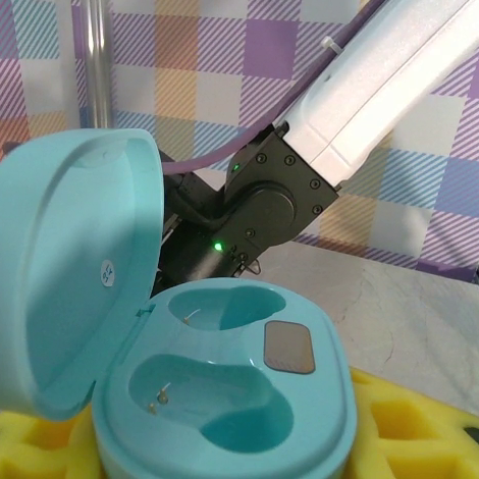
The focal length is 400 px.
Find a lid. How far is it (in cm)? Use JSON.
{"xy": [59, 252], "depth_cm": 6.7}
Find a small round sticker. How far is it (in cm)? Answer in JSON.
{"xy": [106, 267], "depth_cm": 8.4}
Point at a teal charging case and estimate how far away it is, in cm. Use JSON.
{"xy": [215, 377], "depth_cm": 6.7}
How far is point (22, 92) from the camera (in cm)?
65.5
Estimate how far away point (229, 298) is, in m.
0.09
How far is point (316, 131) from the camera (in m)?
0.24
